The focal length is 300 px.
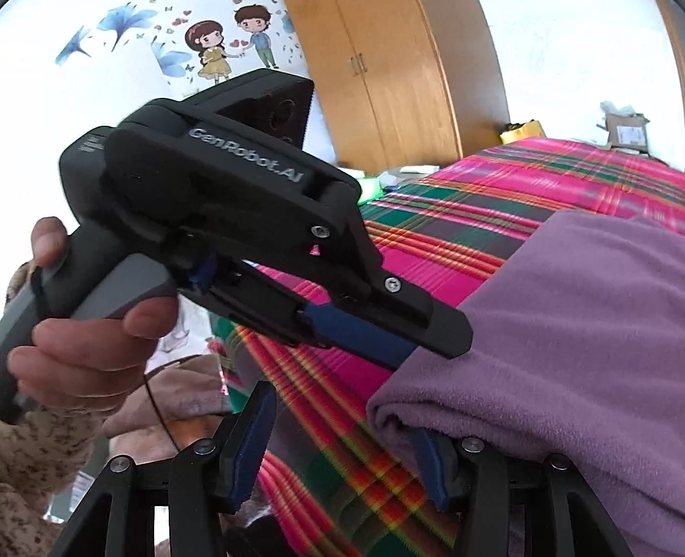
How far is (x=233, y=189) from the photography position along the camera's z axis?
0.228 ft

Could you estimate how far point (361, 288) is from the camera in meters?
0.093

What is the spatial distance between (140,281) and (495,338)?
0.141 metres

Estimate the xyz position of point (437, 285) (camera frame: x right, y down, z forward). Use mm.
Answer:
(63, 4, 195)

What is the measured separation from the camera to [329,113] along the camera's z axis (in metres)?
1.472

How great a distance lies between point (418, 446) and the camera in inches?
3.32

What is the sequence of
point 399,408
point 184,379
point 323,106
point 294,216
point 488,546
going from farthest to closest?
1. point 323,106
2. point 184,379
3. point 399,408
4. point 294,216
5. point 488,546

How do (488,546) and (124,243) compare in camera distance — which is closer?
(488,546)

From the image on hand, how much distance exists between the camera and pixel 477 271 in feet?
0.637

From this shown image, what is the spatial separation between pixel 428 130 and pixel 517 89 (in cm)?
62.6

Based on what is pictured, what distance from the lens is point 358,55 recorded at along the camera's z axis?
1.083 meters

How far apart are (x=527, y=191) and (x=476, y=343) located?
266mm

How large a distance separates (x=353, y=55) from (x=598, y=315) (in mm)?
1448

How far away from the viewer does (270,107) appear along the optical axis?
0.386 feet

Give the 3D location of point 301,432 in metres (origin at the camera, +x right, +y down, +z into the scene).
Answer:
(-0.020, 0.073, 0.130)

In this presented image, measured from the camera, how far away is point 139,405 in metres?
0.475

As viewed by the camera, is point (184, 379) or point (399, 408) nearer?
point (399, 408)

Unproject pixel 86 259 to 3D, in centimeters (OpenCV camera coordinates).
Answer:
(-9.4, -1.0, 8.2)

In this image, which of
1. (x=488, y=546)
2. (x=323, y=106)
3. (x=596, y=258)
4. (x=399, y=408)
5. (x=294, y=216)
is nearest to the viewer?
(x=488, y=546)

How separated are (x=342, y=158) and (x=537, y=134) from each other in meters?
1.054

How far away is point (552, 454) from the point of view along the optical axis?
0.061 meters

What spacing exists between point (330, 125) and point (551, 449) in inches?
67.68

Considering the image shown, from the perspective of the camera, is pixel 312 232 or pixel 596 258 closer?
pixel 312 232
